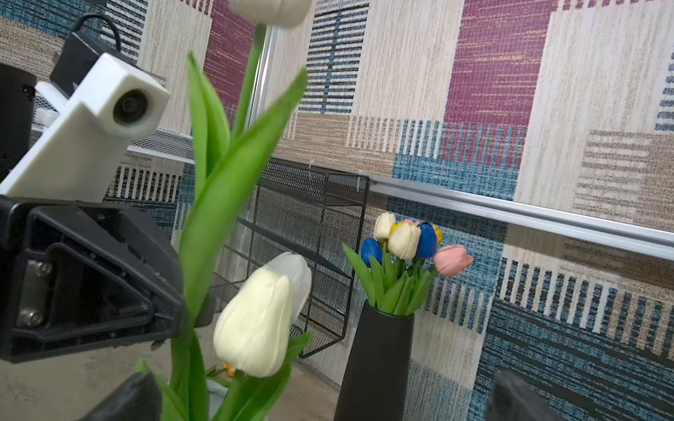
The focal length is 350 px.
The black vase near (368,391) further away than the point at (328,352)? No
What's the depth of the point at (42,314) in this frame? 153 mm
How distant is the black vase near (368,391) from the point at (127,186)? 604 mm
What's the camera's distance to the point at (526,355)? 539 mm
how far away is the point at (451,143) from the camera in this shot 612 mm
